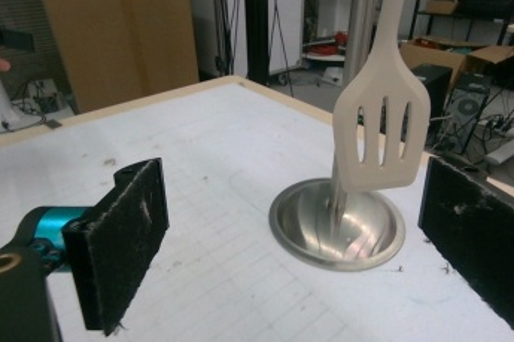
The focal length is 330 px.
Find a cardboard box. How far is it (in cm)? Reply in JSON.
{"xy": [121, 26], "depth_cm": 174.1}
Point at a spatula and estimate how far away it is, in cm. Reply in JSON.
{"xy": [385, 86], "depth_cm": 20.2}
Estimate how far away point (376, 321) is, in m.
0.26
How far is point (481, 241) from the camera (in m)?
0.07
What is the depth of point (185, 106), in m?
0.66
